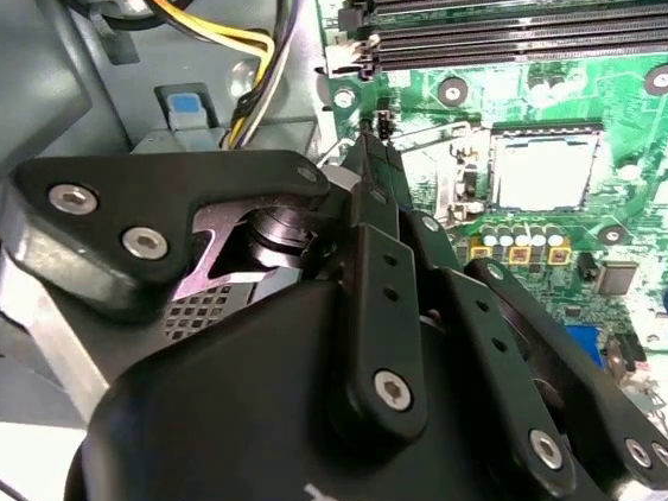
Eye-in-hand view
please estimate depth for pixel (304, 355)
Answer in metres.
0.07 m
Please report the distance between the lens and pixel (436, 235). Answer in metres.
0.13 m
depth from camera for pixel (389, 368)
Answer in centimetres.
7 cm
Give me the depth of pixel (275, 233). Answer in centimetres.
12 cm
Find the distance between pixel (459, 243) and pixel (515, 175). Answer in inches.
2 in
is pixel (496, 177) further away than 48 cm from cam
No
